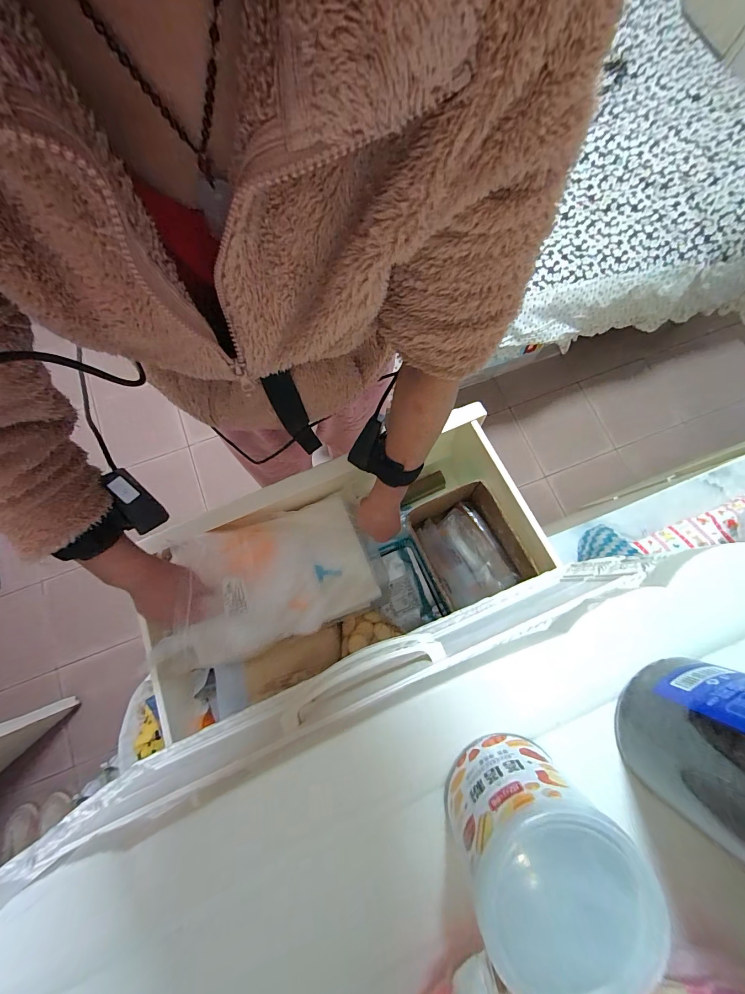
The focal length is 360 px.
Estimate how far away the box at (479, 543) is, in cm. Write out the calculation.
Endpoints: (447, 493), (495, 594)
Physical size ≈ 17.5 cm
Apparent size = √((495 − 447)² + (594 − 493)²) = 112 px
Depth = focal length × physical size / apparent size = 360 × 17.5 / 112 = 56.2 cm
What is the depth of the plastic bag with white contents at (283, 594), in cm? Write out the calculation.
Endpoints: (151, 653), (385, 582)
Physical size ≈ 35.0 cm
Apparent size = √((385 − 151)² + (653 − 582)²) = 245 px
Depth = focal length × physical size / apparent size = 360 × 35.0 / 245 = 51.4 cm
